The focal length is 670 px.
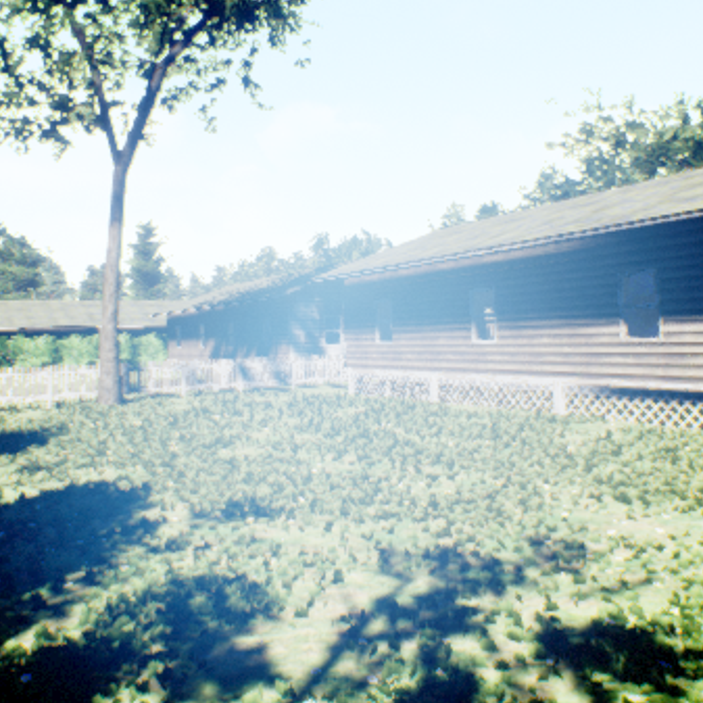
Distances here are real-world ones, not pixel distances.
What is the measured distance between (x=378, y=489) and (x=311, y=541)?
2450 millimetres

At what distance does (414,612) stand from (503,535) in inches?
88.7

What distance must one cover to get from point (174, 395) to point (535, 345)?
15629 millimetres

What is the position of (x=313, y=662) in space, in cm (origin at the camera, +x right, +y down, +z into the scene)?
(-26, 210, 486)

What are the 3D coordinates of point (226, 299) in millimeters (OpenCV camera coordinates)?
(-7569, -3279, 39945)

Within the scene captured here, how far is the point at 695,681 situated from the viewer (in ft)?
15.1

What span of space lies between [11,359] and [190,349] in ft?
43.1

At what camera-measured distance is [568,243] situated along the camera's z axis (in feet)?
54.7

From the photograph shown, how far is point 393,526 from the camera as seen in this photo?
778cm

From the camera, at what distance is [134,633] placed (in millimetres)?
5211

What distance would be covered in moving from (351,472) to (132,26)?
24645mm

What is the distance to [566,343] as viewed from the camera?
16.9 m

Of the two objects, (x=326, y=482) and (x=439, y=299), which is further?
(x=439, y=299)

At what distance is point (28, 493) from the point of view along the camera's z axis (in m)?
10.1

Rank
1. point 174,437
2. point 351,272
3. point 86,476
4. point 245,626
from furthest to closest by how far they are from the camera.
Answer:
point 351,272, point 174,437, point 86,476, point 245,626

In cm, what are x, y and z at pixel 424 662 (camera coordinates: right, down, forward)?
(49, 210, 486)

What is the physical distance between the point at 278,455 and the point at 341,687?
8439 mm

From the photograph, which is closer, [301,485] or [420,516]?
[420,516]

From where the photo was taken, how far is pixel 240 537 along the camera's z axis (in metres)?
7.65

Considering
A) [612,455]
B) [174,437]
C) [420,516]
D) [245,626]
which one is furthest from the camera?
[174,437]

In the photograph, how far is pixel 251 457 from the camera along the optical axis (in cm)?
1235

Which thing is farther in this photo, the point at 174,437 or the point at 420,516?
the point at 174,437

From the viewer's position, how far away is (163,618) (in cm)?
544
